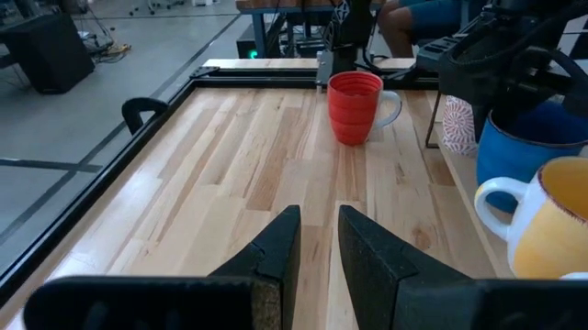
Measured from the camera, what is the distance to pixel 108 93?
278.2cm

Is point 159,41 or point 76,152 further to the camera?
point 159,41

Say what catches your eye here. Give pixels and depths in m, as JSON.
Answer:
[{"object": "yellow-orange mug", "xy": [551, 220], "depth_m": 0.214}, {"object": "red mug", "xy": [356, 106], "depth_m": 0.454}]

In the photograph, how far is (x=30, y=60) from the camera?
2702 mm

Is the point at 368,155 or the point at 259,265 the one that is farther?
the point at 368,155

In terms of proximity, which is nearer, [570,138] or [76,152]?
[570,138]

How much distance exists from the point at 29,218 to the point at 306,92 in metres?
1.803

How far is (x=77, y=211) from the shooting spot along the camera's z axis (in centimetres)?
42.7

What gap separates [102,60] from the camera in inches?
137.68

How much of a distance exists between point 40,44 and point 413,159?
11.464ft

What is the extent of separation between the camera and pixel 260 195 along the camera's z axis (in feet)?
1.452

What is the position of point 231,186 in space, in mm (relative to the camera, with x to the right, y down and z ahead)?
(-99, 30, 462)

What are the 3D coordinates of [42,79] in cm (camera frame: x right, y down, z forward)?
(-241.9, -84.5, 281.1)

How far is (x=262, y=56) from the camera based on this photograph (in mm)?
1750

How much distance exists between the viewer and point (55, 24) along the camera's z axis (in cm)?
281.9

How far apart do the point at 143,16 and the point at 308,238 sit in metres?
5.783

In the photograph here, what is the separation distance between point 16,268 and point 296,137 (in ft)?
1.401

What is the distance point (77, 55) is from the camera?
3.061 meters
